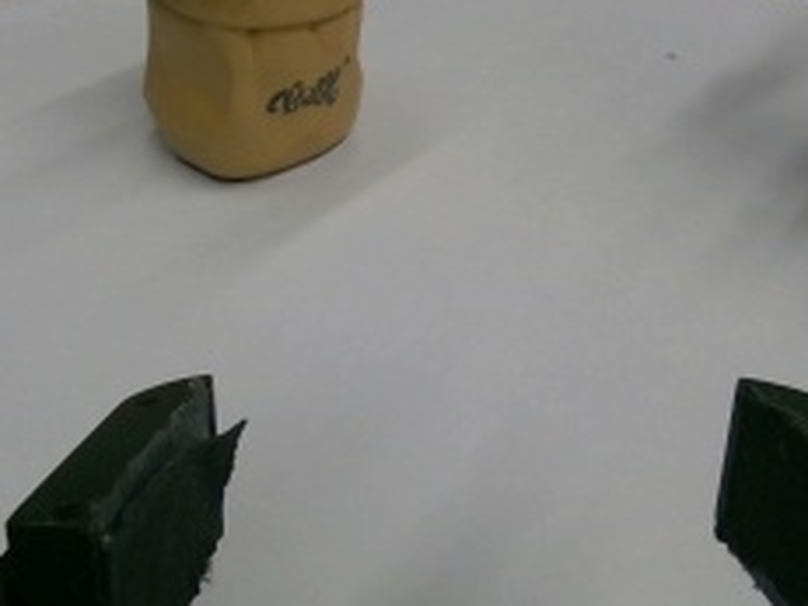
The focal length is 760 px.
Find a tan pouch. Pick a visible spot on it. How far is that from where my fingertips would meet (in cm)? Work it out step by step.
Where the fingertips would meet: pixel (470, 429), depth ~ 11.4 cm
Tan pouch: pixel (253, 82), depth ~ 26.3 cm
Forward = object depth - fingertip depth = 26.3 - 11.4 = 14.9 cm
Right of the fingertips ~ -6.2 cm
Down from the fingertips ~ -11.0 cm
Distance = sqrt(forward**2 + right**2 + down**2) = sqrt(14.9**2 + (-6.2)**2 + (-11.0)**2) = 19.5 cm
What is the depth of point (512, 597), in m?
0.202
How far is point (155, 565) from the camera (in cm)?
7.7
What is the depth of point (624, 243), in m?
0.300
